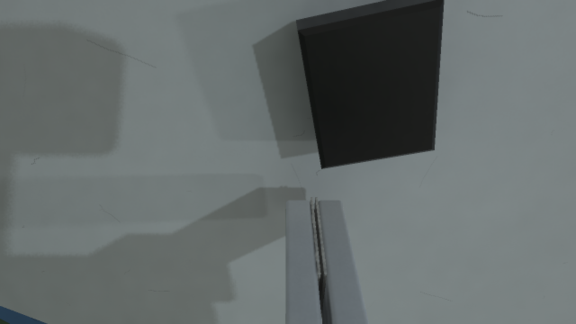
[request] which one is more distant the spot at column 472, row 49 or the spot at column 486, row 268
[reply] The spot at column 486, row 268.
[request] Any idea how far the spot at column 46, row 121 is from the block at pixel column 373, row 79 (centimetres)?
[reply] ~11.6 cm.
[request] Is the spot at column 457, row 261 nearer the camera than the spot at column 41, row 128 is?
[reply] Nope.
[request] Quick one: depth of the block at pixel column 373, row 79 (centimetres)?
[reply] ~8.2 cm.
